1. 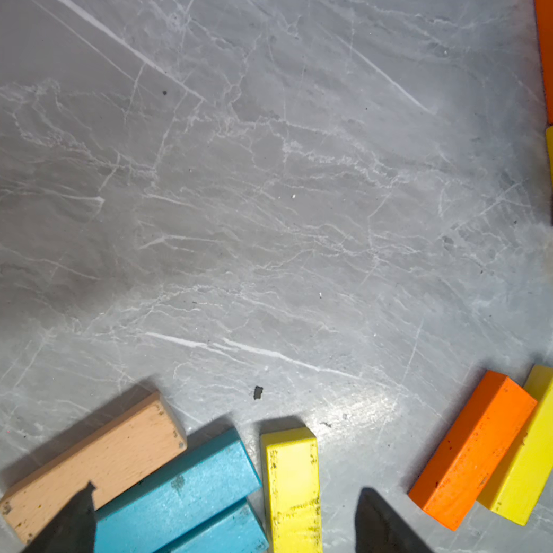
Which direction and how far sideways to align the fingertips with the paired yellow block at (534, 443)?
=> right by 19 cm
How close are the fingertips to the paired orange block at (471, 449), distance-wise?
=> 19 cm
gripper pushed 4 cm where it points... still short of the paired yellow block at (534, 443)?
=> yes
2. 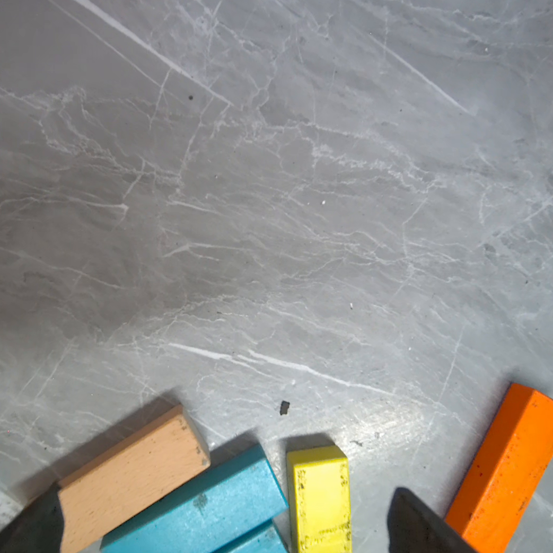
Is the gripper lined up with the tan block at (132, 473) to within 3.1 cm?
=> no
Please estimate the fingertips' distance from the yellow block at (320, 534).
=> 12 cm
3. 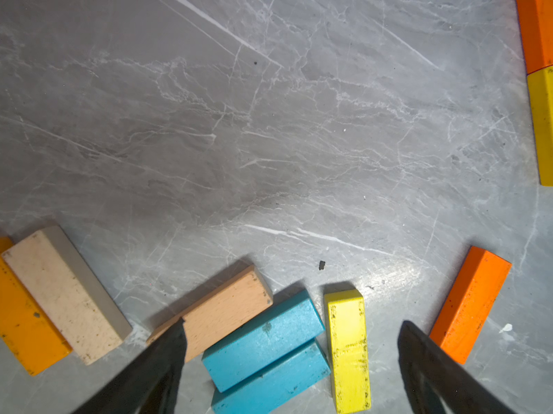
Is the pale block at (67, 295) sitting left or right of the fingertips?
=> left
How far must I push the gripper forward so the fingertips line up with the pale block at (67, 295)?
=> 5 cm
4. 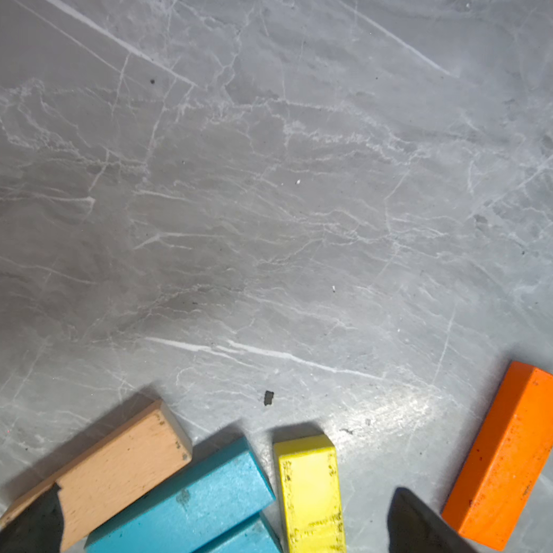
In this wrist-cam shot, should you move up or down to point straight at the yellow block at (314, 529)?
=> down
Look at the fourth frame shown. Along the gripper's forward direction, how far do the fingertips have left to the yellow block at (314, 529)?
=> 5 cm
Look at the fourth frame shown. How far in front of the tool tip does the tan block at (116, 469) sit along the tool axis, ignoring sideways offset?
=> 5 cm
